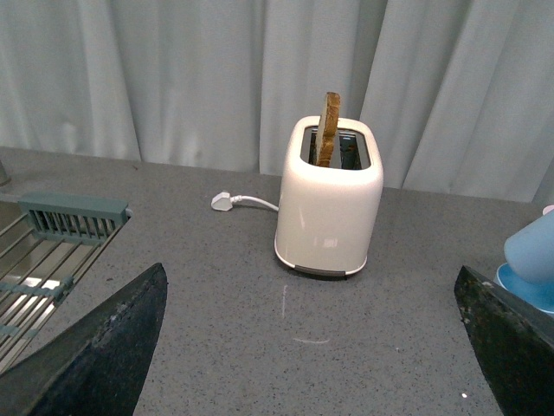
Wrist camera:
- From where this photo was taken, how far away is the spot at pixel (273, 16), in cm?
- 57.1 cm
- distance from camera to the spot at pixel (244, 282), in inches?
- 18.8 in
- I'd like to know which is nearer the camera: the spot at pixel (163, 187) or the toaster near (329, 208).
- the toaster near (329, 208)
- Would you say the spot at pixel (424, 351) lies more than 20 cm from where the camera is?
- yes
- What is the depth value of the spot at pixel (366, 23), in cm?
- 57.1 cm
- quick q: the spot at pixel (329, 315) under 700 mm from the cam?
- yes
